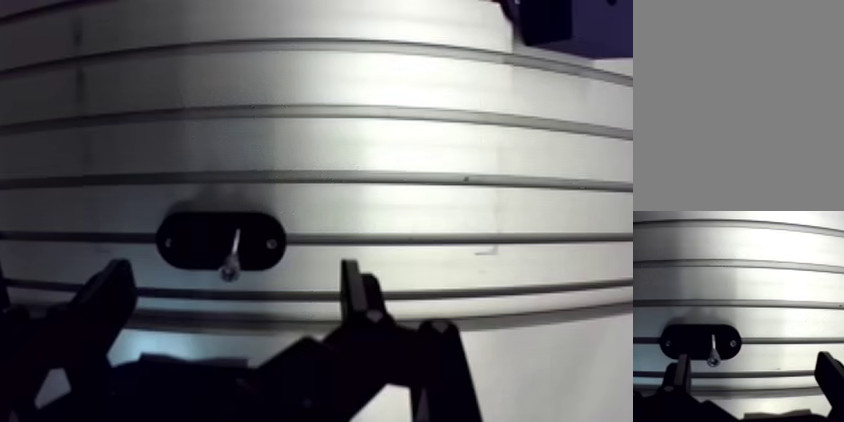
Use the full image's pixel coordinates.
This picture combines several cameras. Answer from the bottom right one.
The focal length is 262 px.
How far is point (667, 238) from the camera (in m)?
0.30
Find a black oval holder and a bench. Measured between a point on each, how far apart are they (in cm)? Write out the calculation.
Black oval holder: at (683, 340), depth ≈ 32.5 cm
Bench: at (762, 282), depth ≈ 31.9 cm
Offset across the image ≈ 12.2 cm
Depth offset = 32.5 - 31.9 = 0.6 cm
Distance = sqrt(offset across the image^2 + depth offset^2) = sqrt(12.2^2 + 0.6^2) = 12.2 cm
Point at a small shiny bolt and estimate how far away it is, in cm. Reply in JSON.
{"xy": [713, 350], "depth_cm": 30.0}
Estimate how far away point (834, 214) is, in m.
0.29
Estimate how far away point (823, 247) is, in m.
0.30
